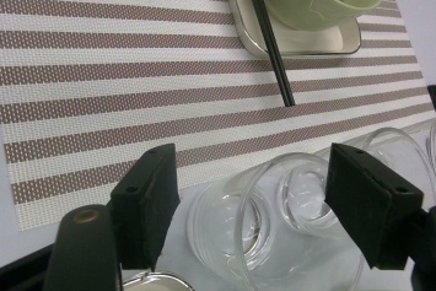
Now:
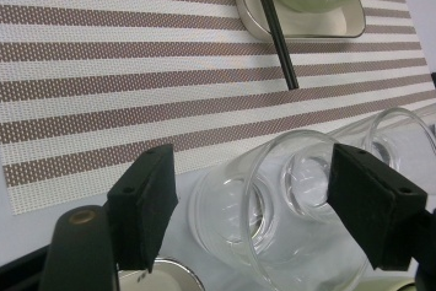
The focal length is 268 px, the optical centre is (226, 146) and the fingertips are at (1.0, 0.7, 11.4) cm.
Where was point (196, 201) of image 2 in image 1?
[195, 215]
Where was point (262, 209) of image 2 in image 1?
[259, 223]
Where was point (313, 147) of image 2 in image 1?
[309, 164]
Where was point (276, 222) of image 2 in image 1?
[273, 237]
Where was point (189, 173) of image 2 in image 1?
[188, 189]
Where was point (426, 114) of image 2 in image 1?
[422, 129]
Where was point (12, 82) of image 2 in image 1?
[21, 104]
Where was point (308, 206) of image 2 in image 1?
[304, 220]
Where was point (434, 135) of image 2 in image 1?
[426, 151]
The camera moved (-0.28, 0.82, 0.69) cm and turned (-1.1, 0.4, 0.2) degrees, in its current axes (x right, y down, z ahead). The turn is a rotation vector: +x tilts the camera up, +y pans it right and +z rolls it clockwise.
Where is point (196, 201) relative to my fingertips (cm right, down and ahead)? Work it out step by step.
Same point in image 1: (195, 215)
Lens distortion: small
Without the rotation = (195, 215) rotated by (1.1, -0.4, -0.2) degrees = (193, 210)
Parallax in y = 210 − 201 = 9 px, too small to triangulate
Estimated depth ≈ 17.7 cm
Right of the camera = (x − centre x) × depth ÷ focal length = (196 − 226) × 17.7 ÷ 268 = -2.0 cm
Down from the camera = (y − centre y) × depth ÷ focal length = (201 − 146) × 17.7 ÷ 268 = 3.6 cm
From the fingertips = (right, down, depth) − fingertips = (-2.0, 3.6, 17.7) − (1.0, 0.7, 11.4) = (-3.0, 2.9, 6.3) cm
Between the fingers? no
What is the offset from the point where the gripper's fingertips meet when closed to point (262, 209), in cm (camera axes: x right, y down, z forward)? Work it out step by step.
Same point in image 1: (259, 223)
Lens distortion: small
Without the rotation = (259, 223) rotated by (1.1, -0.4, -0.2) degrees = (257, 217)
Parallax in y = 217 − 209 = 8 px, too small to triangulate
Estimated depth ≈ 19.8 cm
Right of the camera = (x − centre x) × depth ÷ focal length = (262 − 226) × 19.8 ÷ 268 = 2.7 cm
Down from the camera = (y − centre y) × depth ÷ focal length = (209 − 146) × 19.8 ÷ 268 = 4.7 cm
From the fingertips = (right, down, depth) − fingertips = (2.7, 4.7, 19.8) − (1.0, 0.7, 11.4) = (1.7, 4.0, 8.4) cm
Between the fingers? no
